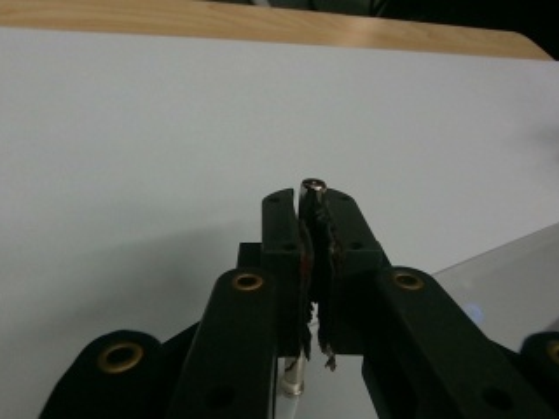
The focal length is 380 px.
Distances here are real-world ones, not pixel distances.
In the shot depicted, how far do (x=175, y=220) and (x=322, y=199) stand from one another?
7.0 centimetres

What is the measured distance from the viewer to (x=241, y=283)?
73mm

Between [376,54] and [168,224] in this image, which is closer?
[168,224]

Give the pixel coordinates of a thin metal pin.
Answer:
(313, 185)

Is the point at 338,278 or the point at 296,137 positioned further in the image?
the point at 296,137

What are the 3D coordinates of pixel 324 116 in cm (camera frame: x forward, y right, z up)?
(22.2, 2.6, 5.4)

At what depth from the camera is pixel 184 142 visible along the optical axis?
17.2 cm

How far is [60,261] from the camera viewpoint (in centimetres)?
12.2

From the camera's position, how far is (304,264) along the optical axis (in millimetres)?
84

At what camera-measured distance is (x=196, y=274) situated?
0.136m

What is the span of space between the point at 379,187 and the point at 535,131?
0.198 meters

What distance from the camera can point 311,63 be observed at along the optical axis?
25.2 cm

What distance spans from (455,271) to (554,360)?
5.37 inches

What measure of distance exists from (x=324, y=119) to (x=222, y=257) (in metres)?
0.114

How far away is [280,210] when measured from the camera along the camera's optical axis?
0.098 m

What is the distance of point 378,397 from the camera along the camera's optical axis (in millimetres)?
73

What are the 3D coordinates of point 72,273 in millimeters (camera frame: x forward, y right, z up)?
(121, -68, -21)

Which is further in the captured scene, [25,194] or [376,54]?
[376,54]
